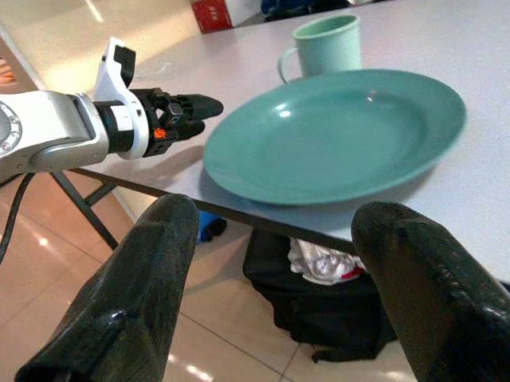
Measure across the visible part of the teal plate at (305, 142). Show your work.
Physical size ≈ 21.8 cm
Opposite edges: (204, 160), (464, 115)
Apparent size = √((464 − 204)² + (160 − 115)²) = 264 px
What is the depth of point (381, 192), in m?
0.23
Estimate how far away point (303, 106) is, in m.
0.37
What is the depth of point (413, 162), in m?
0.23
